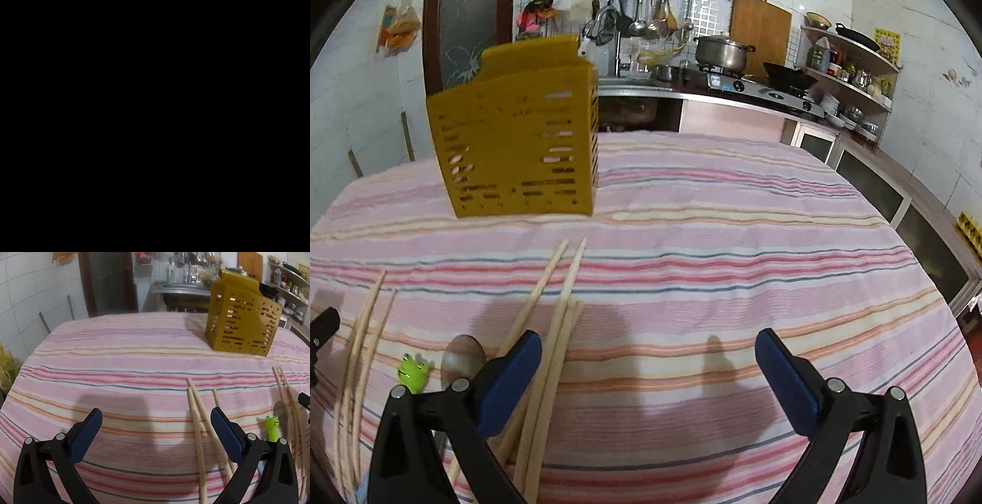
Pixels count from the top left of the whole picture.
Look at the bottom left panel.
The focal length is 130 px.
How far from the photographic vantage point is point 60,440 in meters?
0.057

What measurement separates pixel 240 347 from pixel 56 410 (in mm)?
342

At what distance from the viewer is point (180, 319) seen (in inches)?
13.14

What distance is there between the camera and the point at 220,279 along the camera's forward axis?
194 mm

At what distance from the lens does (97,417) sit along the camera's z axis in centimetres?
9.7

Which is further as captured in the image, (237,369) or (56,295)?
(56,295)

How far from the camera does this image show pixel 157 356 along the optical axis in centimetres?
22.1

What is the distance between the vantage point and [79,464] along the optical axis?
0.102m

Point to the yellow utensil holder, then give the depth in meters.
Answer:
(241, 322), 0.187 meters

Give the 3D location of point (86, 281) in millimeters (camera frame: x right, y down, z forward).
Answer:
(-822, -1128, 1081)

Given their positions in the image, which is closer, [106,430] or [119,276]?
[106,430]

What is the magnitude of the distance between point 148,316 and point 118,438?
333mm

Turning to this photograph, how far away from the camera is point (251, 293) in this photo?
0.144 metres

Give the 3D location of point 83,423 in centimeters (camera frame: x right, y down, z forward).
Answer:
(-5.0, 3.3, 7.9)

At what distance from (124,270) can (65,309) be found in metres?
0.848

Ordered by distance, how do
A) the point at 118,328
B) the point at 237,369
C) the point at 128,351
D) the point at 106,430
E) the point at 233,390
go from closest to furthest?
the point at 106,430 < the point at 233,390 < the point at 237,369 < the point at 128,351 < the point at 118,328

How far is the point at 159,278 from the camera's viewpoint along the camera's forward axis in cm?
112.8

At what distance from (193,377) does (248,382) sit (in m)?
0.096
